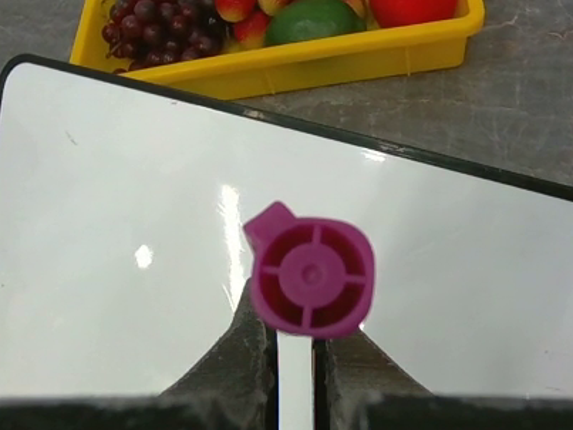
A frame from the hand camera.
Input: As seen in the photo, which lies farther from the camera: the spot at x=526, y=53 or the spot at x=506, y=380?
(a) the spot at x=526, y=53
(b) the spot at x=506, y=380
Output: a
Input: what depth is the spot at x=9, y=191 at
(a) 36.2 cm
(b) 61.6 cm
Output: a
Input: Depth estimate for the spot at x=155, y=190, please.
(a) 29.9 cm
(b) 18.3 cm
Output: a
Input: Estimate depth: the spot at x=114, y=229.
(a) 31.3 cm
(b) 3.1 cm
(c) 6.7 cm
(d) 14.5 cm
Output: a
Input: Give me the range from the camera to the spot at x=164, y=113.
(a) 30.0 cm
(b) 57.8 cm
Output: a
